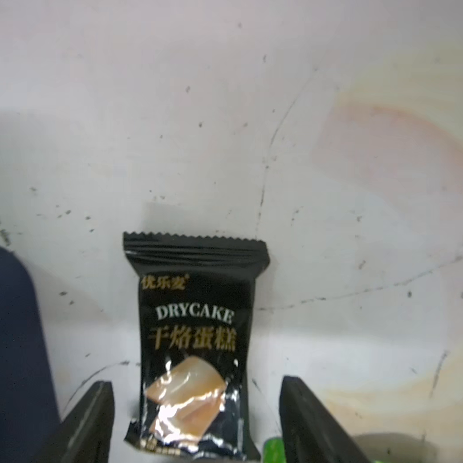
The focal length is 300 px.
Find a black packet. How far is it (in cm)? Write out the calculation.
Location: (199, 274)
Edge pixels: (186, 457), (196, 236)
Size in the image = sqrt((196 - 186)^2 + (457 - 236)^2) = 221 px
True size: about 7.8 cm
Distance from the camera = focal length * true size / size in the image = 300 * 7.8 / 221 = 10.6 cm
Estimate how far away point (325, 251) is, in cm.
11.6
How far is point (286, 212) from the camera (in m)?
0.116
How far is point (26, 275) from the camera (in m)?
0.122
